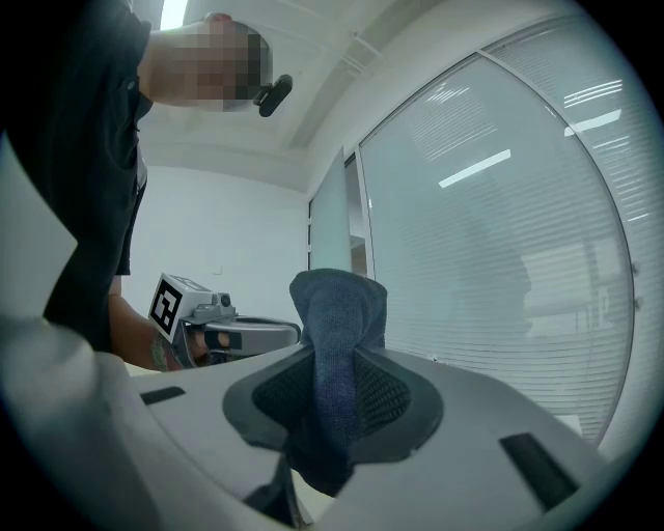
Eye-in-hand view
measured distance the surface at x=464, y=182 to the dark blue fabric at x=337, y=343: 74.2 cm.
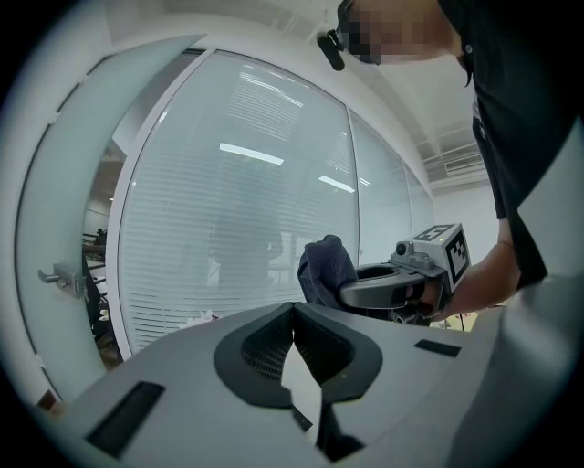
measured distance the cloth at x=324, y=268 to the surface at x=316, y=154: 67.6 cm.
